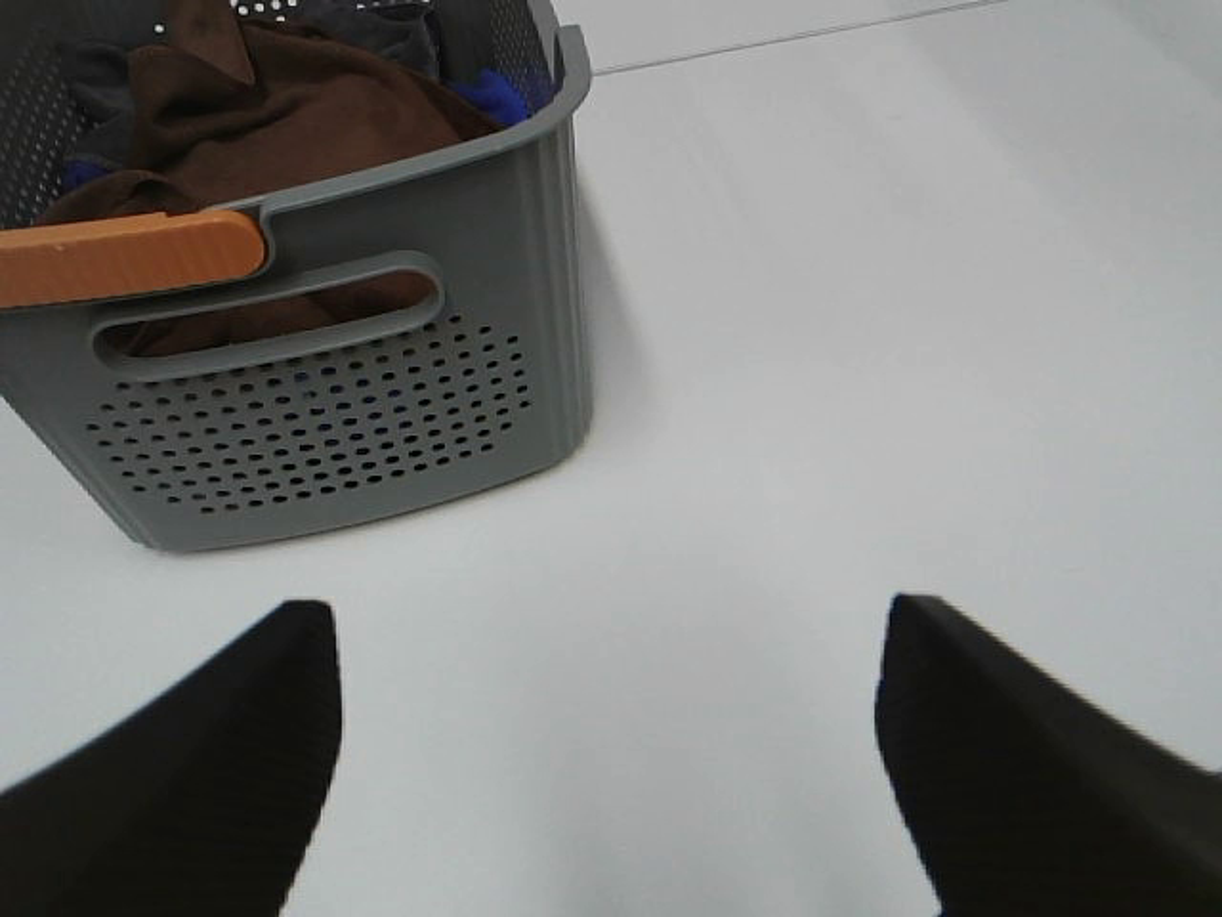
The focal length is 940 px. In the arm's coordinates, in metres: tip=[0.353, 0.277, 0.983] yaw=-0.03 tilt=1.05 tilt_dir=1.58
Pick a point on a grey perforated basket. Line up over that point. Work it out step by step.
Grey perforated basket: at (346, 409)
Going straight down, the gripper lands: below the image
Error right in the image ~ -0.111 m
Error up in the image ~ 0.189 m
Image right, in the arm's axes = (cos(yaw), sin(yaw)) = (cos(-0.03), sin(-0.03)) = (1.000, -0.030)
Image up, in the arm's axes = (-sin(yaw), cos(yaw)) = (0.030, 1.000)
Move = error right * image right + error up * image up = -0.111 * (1.000, -0.030) + 0.189 * (0.030, 1.000) = (-0.105, 0.192) m
New position = tip + move = (0.353, 0.277) + (-0.105, 0.192) = (0.248, 0.469) m
Length of the move = sqrt((-0.105)**2 + 0.192**2) = 0.219 m
Lined up already (within 0.02 m)? 0.219 >= 0.02, so no
